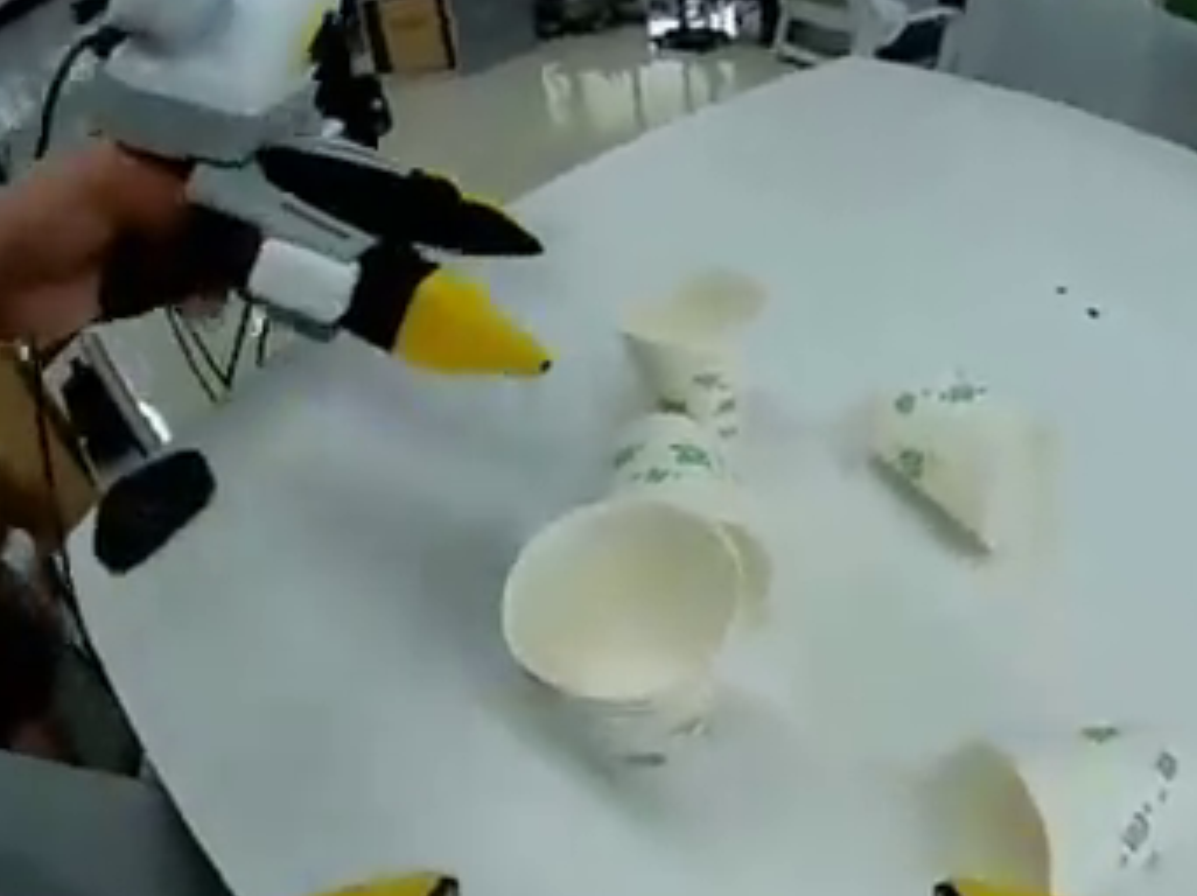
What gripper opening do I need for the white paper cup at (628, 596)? 7.0 cm
